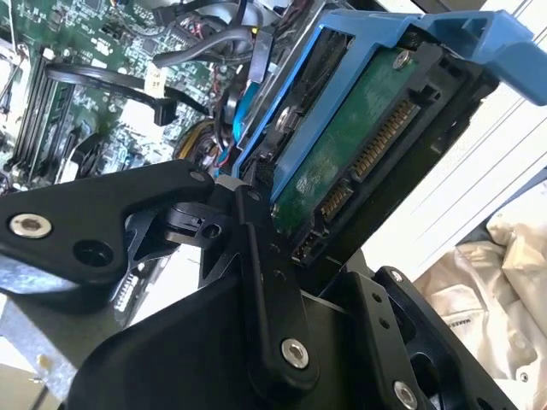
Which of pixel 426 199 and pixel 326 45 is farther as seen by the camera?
pixel 426 199

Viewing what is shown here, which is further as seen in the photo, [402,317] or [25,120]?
[25,120]

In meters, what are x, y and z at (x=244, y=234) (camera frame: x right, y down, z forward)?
(-0.008, 0.008, 0.091)

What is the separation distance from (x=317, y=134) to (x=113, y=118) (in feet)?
1.033

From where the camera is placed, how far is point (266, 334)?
2.54 inches

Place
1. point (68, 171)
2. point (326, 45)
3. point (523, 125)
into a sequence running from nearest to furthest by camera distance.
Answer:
1. point (326, 45)
2. point (68, 171)
3. point (523, 125)

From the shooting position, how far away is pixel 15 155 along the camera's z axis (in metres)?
0.374

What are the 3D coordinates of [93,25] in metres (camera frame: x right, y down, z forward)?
(-0.170, -0.170, 0.317)

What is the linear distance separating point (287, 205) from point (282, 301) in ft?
0.169

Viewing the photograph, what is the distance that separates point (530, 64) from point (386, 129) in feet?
0.107

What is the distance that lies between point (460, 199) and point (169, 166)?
0.446 m

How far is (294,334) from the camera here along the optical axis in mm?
68

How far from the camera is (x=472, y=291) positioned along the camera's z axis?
0.653m

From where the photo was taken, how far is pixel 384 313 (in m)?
0.088

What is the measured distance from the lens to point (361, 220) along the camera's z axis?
3.86 inches

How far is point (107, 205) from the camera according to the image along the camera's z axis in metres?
0.077

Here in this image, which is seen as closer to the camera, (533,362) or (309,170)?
(309,170)

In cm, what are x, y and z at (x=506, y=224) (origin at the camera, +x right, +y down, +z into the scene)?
(52.7, 4.5, 75.4)

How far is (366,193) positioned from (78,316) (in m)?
0.074

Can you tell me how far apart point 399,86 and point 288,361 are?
0.074 metres

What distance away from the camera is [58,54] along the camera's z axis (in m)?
0.315

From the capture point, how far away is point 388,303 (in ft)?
0.305

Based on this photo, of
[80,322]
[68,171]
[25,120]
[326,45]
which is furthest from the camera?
[25,120]
